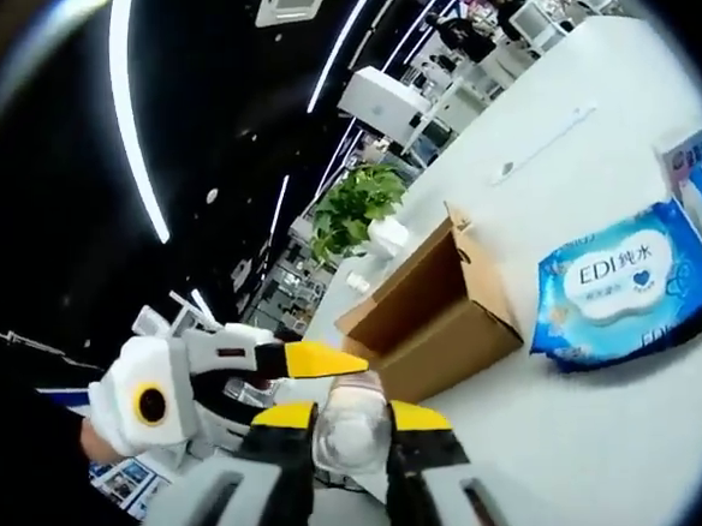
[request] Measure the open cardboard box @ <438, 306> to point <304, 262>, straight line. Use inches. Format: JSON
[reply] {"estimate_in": 195.2}
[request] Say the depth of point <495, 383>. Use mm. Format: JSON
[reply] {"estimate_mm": 210}
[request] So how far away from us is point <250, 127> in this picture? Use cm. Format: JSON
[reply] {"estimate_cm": 295.5}
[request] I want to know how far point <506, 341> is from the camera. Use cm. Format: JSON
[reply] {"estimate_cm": 21.0}
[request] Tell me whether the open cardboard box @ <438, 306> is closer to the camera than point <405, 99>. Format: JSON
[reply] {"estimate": true}
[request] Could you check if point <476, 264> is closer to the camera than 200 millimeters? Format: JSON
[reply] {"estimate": false}
